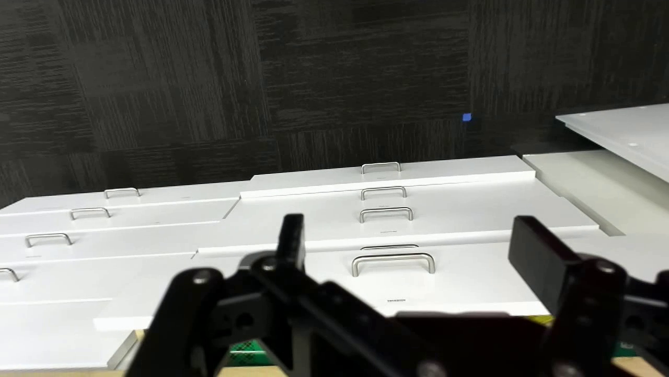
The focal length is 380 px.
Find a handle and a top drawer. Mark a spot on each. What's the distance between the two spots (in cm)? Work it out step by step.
Handle: pixel (416, 255), depth ≈ 50.0 cm
Top drawer: pixel (505, 168), depth ≈ 100.1 cm
Gap in the image plane ≈ 36.4 cm
Depth gap = 100.1 - 50.0 = 50.1 cm
Total distance = sqrt(gap in the image plane^2 + depth gap^2) = sqrt(36.4^2 + 50.1^2) = 61.9 cm
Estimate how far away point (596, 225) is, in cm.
70.1
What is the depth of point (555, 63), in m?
1.11
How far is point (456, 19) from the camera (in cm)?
108.7
